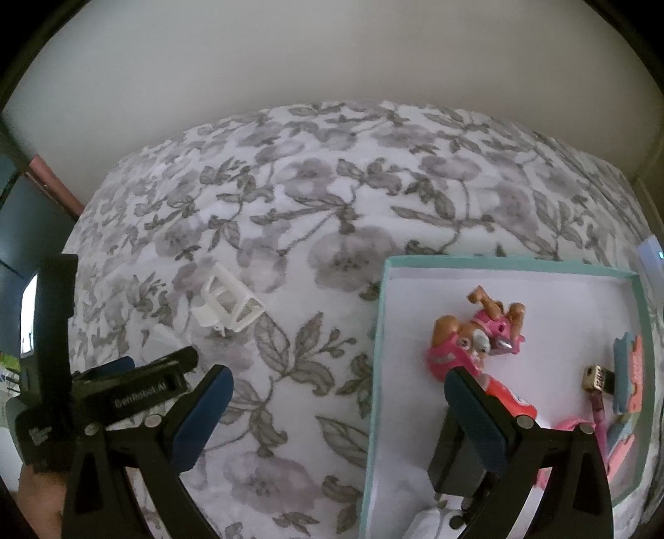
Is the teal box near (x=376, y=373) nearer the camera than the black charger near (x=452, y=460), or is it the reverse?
black charger
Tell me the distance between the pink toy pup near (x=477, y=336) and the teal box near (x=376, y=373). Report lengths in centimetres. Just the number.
6.5
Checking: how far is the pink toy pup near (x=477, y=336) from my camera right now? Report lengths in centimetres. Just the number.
13.4
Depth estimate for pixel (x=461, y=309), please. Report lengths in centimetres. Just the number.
17.3
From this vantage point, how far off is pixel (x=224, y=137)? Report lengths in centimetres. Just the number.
34.1
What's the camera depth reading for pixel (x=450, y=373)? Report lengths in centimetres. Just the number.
9.9
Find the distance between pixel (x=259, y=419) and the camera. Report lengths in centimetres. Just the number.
16.9
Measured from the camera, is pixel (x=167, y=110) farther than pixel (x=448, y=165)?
yes
